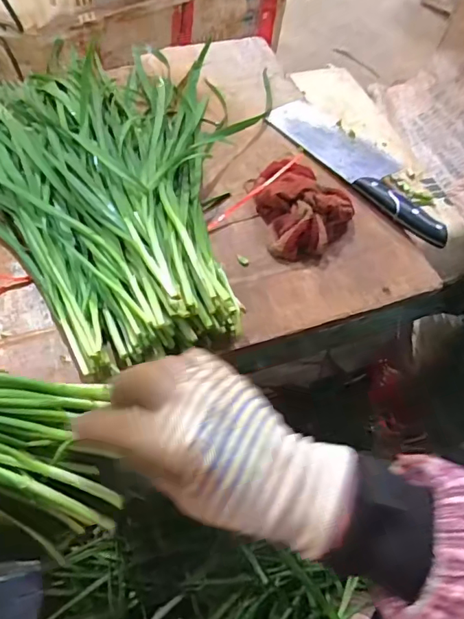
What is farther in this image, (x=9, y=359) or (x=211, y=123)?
(x=211, y=123)

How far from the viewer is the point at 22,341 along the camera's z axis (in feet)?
1.429

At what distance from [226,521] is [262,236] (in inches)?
12.81

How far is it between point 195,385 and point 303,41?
162.3cm

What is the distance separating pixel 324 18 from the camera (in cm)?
173.8

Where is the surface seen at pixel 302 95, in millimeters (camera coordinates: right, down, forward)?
(100, -303, 699)

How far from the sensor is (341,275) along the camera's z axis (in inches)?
20.05

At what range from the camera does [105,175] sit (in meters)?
0.480

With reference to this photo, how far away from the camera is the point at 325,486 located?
282 mm

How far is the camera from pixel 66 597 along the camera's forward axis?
614mm

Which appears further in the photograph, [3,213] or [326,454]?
[3,213]

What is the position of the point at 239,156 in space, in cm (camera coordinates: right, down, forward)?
(0.9, -18.9, 60.9)

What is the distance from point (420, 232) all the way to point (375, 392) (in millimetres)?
432

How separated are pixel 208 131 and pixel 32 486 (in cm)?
47.7

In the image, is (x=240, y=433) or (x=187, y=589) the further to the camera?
(x=187, y=589)

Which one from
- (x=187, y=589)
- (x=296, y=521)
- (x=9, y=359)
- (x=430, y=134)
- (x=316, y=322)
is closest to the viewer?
(x=296, y=521)

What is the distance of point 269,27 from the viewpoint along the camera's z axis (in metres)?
1.128

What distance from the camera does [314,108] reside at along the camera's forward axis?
26.87 inches

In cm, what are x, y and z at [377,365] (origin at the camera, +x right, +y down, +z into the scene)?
(26.5, 10.2, 89.9)

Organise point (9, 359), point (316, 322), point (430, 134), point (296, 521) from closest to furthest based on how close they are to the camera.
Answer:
point (296, 521)
point (9, 359)
point (316, 322)
point (430, 134)

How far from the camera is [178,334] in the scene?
0.425 metres

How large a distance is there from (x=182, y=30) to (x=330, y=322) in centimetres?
78.2
